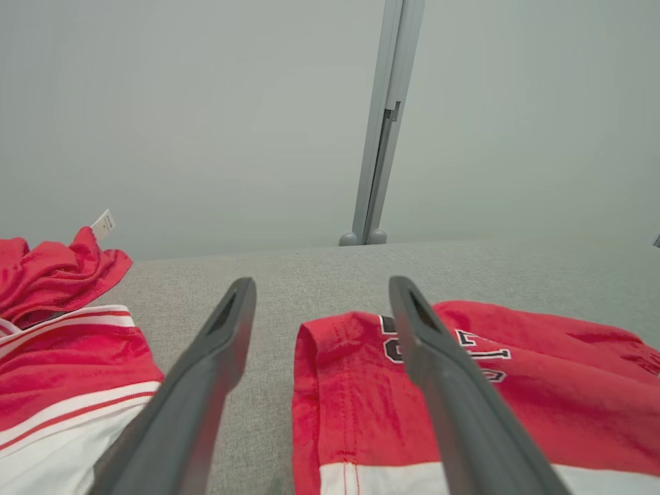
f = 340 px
Q: What's the depth to the garment at (x=577, y=406)? Round it.
A: About 6 inches.
Q: What's the depth to the point at (x=263, y=102)? Round it.
A: About 22 inches.
Q: What's the depth to the point at (x=278, y=168)? Round it.
A: About 24 inches.
Q: What's the depth to the point at (x=67, y=179)? Round it.
A: About 21 inches.
